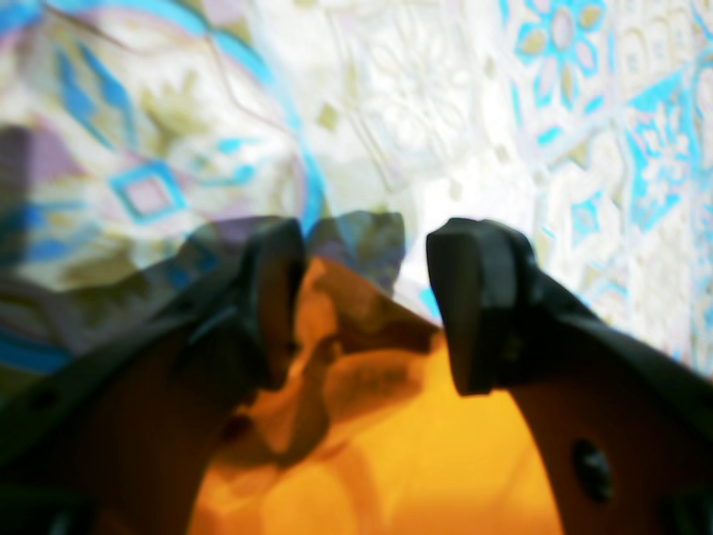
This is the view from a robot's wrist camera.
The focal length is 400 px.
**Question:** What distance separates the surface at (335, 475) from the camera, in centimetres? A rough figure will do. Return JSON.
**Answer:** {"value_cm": 14}

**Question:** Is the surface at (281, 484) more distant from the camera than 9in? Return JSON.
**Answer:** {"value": false}

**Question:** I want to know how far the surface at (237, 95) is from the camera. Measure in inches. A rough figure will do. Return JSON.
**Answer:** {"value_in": 4}

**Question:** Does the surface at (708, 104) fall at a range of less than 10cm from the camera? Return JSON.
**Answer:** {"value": false}

